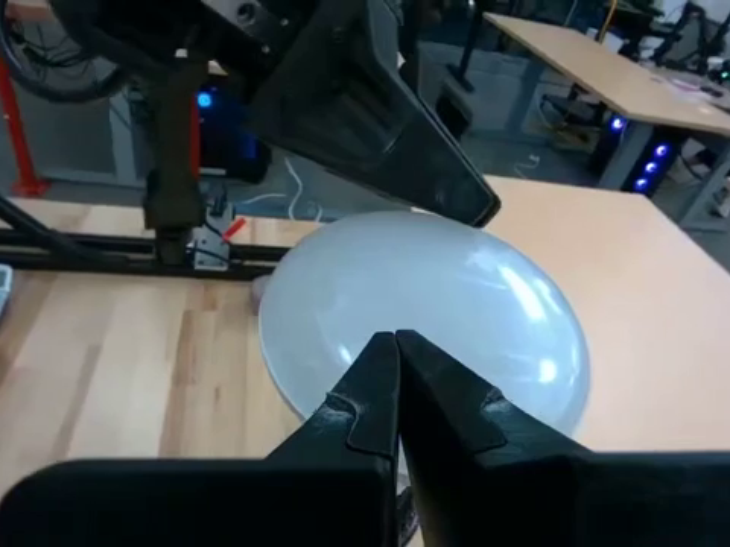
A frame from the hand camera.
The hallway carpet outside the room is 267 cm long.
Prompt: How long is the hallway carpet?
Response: The hallway carpet is 267 cm long.

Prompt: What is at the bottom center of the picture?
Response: Black gripper fingers.

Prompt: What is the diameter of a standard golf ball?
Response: A standard golf ball is about 43 mm in diameter.

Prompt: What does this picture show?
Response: Black robot grippers are around a shiny, whitish rounded object over wooden tables in a workshop-like room.

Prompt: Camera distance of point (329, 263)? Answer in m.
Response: 0.15 meters.

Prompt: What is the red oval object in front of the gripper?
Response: It's whitish, not red.

